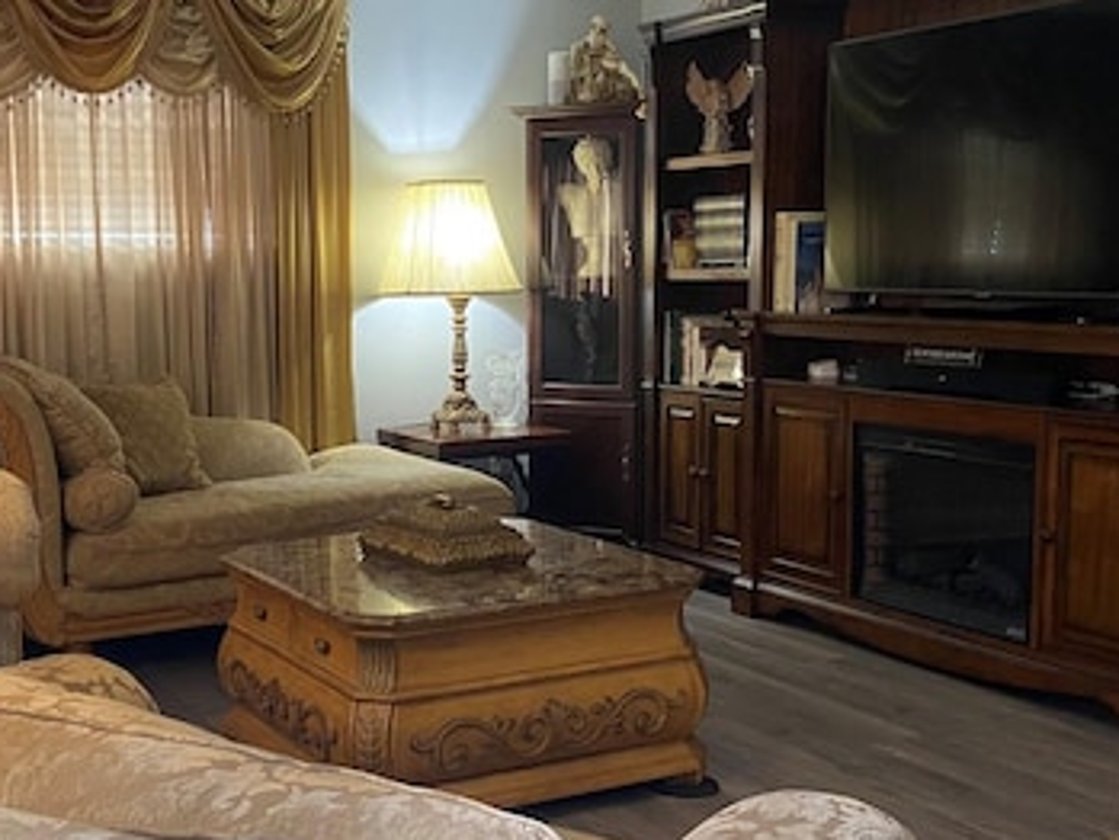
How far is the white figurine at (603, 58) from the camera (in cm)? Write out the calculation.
Edges: (602, 16), (602, 105)
Real size: about 33.7 cm
Apparent size = 105 - 16 = 89 px
Focal length: about 1520 px
Depth = focal length * real size / apparent size = 1520 * 33.7 / 89 = 575.6 cm
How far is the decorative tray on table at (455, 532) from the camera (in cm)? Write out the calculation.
Edges: (357, 539), (527, 539)
Real size: about 38.1 cm
Apparent size = 527 - 357 = 170 px
Depth = focal length * real size / apparent size = 1520 * 38.1 / 170 = 340.7 cm
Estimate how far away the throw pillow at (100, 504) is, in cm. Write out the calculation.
Edges: (62, 497), (139, 497)
Real size: about 21.5 cm
Apparent size = 139 - 62 = 77 px
Depth = focal length * real size / apparent size = 1520 * 21.5 / 77 = 424.4 cm
